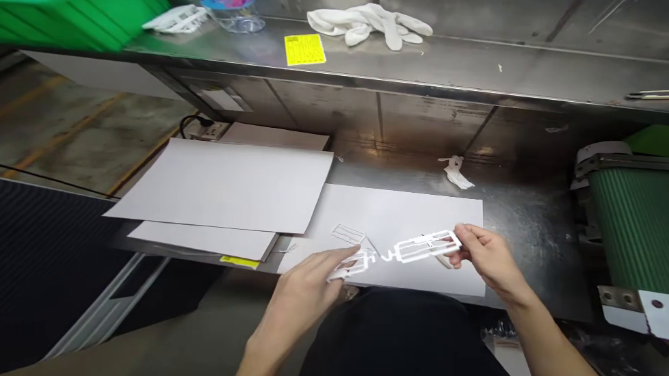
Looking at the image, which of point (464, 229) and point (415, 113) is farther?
point (415, 113)

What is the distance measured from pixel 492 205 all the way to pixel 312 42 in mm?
608

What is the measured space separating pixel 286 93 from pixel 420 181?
0.453 metres

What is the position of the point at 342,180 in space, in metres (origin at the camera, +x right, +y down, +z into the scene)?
(0.028, -0.030, 0.673)

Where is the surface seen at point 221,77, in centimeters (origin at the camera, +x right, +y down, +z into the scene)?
(-25.0, -34.6, 60.5)

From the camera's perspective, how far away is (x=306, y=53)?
0.327 m

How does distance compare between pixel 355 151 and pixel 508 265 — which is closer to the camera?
pixel 508 265

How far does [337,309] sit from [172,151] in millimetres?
735

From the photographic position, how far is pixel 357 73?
0.965ft

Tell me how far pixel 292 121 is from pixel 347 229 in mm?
447

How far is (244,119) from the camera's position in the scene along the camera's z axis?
0.783 metres

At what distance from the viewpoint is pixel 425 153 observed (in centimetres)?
63.8

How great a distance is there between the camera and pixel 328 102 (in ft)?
1.809

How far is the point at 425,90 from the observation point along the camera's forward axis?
27.4cm

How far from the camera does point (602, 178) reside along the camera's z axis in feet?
1.052

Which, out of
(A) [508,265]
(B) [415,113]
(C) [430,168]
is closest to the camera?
(A) [508,265]

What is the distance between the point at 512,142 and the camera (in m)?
0.568

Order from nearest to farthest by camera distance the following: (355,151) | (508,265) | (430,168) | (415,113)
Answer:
(508,265) → (415,113) → (430,168) → (355,151)

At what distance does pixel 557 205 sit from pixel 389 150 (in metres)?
0.552

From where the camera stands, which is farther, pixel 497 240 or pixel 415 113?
pixel 415 113

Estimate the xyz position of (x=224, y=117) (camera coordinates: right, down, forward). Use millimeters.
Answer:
(-323, -291, 802)

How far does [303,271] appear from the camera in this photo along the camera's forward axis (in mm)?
291

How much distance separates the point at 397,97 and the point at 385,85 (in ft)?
0.702
